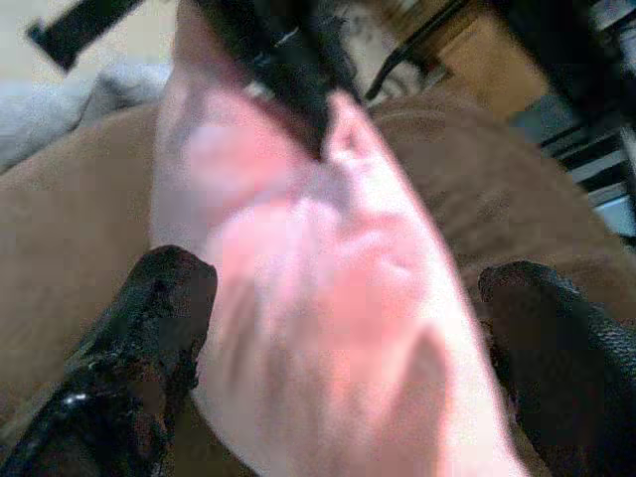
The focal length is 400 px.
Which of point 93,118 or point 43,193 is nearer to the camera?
point 43,193

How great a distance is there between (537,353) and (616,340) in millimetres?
18

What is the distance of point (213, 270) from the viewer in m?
0.106

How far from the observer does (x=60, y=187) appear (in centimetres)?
41.2

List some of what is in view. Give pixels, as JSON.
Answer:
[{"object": "pillow", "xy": [318, 258]}]

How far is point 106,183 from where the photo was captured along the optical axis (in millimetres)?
435

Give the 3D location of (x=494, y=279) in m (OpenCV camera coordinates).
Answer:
(0.042, 0.011, 0.096)

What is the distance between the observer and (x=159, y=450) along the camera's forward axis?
0.069 metres

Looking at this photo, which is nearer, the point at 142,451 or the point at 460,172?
the point at 142,451

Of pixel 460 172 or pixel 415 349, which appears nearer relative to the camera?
pixel 415 349

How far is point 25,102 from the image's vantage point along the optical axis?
459 millimetres

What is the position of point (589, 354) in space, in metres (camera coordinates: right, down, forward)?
(0.044, 0.019, 0.065)

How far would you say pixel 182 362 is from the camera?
0.080 metres

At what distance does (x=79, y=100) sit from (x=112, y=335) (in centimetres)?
54.9

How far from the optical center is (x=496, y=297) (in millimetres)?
94

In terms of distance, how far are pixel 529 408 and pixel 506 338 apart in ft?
0.049

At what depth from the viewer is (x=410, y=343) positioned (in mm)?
110

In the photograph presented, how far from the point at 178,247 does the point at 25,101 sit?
501 mm
